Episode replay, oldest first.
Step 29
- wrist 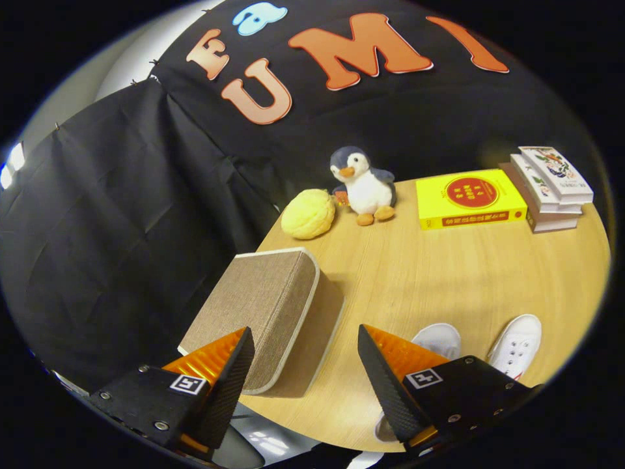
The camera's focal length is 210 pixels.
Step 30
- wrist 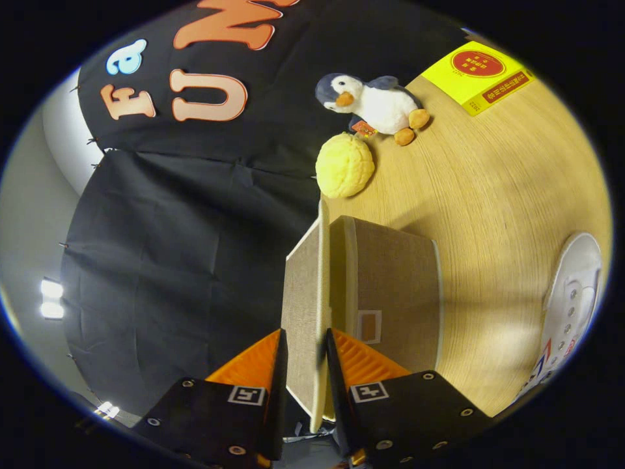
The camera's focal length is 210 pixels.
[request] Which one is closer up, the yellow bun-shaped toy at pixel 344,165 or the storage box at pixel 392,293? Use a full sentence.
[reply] Checking the yellow bun-shaped toy at pixel 344,165 against the storage box at pixel 392,293, the one with less depth is the storage box.
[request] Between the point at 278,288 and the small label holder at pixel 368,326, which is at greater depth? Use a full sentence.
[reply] Between the point at 278,288 and the small label holder at pixel 368,326, the object deeper in the scene is the point at 278,288.
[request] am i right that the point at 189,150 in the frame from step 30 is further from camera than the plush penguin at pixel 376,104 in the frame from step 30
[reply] yes
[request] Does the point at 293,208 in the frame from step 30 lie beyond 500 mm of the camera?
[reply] yes
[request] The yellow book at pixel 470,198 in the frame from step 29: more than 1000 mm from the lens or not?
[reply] no
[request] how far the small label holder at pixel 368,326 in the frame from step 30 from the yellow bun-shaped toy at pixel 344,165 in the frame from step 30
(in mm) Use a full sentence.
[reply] distance from the small label holder at pixel 368,326 in the frame from step 30 to the yellow bun-shaped toy at pixel 344,165 in the frame from step 30 is roughly 391 mm
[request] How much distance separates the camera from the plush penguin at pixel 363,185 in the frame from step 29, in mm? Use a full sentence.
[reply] The depth of the plush penguin at pixel 363,185 in the frame from step 29 is 547 mm.
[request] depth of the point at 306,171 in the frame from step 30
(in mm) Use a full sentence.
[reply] From where the picture was taken, the point at 306,171 in the frame from step 30 is about 996 mm away.
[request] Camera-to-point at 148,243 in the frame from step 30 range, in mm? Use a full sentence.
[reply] In camera coordinates, the point at 148,243 in the frame from step 30 has a depth of 727 mm.
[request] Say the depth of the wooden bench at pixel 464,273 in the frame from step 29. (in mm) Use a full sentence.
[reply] The z-distance from the camera to the wooden bench at pixel 464,273 in the frame from step 29 is 318 mm.
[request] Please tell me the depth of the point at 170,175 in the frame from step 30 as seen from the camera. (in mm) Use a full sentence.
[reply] From where the picture was taken, the point at 170,175 in the frame from step 30 is about 836 mm away.
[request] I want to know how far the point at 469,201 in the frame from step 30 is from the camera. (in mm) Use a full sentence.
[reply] The camera's distance to the point at 469,201 in the frame from step 30 comes out to 247 mm.
